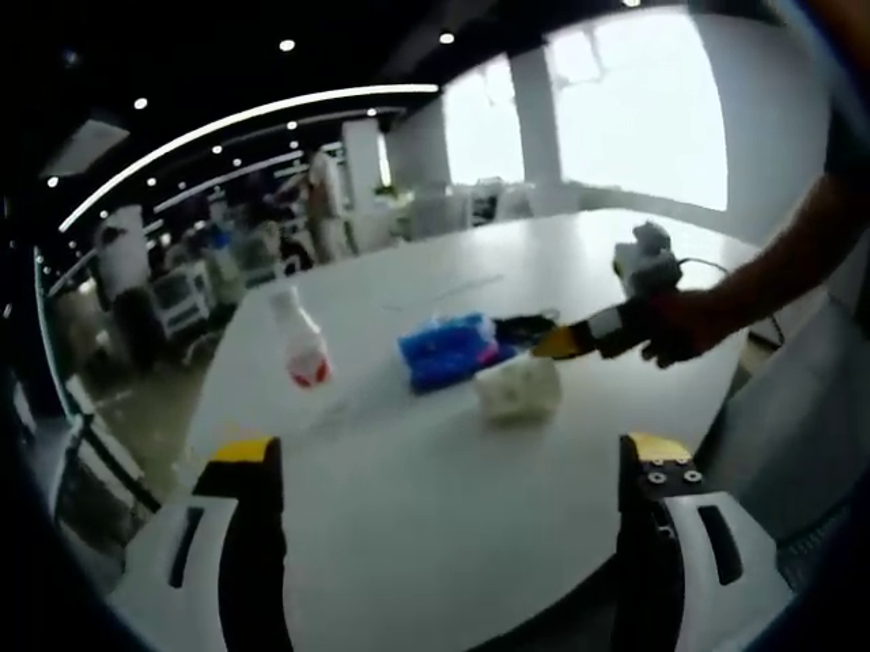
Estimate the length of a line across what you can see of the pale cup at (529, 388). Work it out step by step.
Real size ≈ 8.7 cm
Edges: (480, 402), (559, 380)
Size in the image = √((559 - 480)² + (402 - 380)²) = 82 px
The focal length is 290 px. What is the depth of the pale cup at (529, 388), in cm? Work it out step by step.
Distance from the camera = focal length × real size / size in the image = 290 × 8.7 / 82 = 30.8 cm
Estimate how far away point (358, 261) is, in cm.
102.3
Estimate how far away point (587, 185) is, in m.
2.326
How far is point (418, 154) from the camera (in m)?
4.731
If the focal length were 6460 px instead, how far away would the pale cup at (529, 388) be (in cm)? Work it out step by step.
Distance from the camera = focal length × real size / size in the image = 6460 × 8.7 / 82 = 685.4 cm
